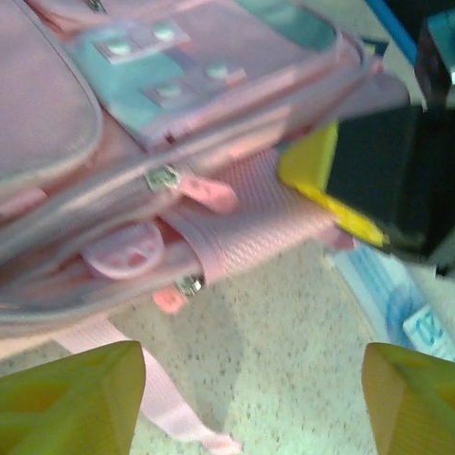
To tow the pink buckle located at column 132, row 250 closer to the centre of the photo, which side of it should the rope be tied to, left or right?

right

In a horizontally flipped, selfie-style version of this photo, is the pink buckle on the left or right?

right

